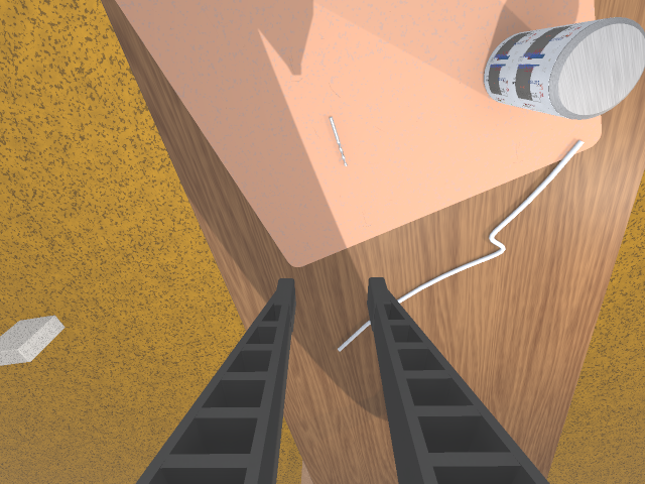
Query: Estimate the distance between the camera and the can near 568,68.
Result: ~0.22 metres.
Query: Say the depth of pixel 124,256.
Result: ~1.43 metres.
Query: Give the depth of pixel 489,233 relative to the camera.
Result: ~0.43 metres.
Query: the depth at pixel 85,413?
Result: ~2.06 metres.
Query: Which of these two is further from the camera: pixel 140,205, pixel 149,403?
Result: Pixel 149,403.
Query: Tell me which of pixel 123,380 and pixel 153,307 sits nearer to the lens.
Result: Pixel 153,307.
